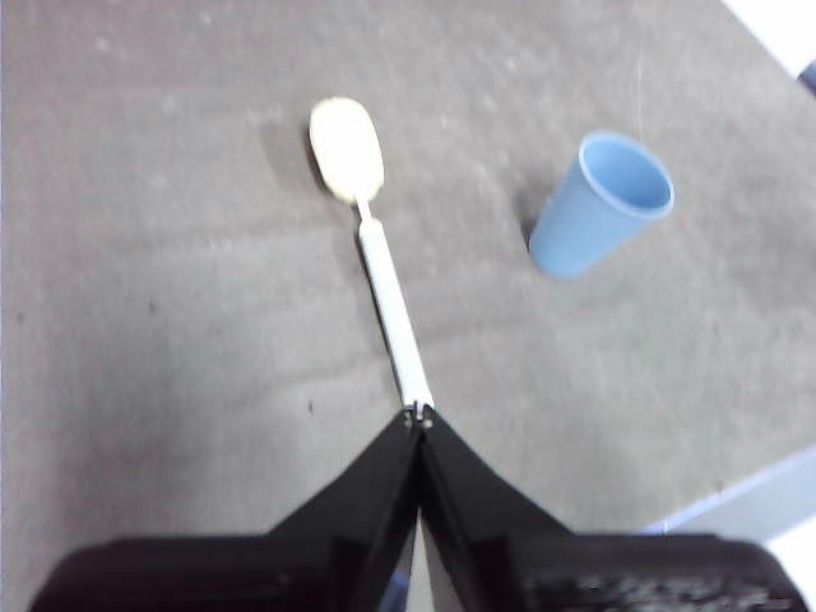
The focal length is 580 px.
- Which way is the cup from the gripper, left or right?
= right
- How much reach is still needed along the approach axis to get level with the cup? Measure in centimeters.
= 33.3
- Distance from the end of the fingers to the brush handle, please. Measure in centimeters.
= 27.2
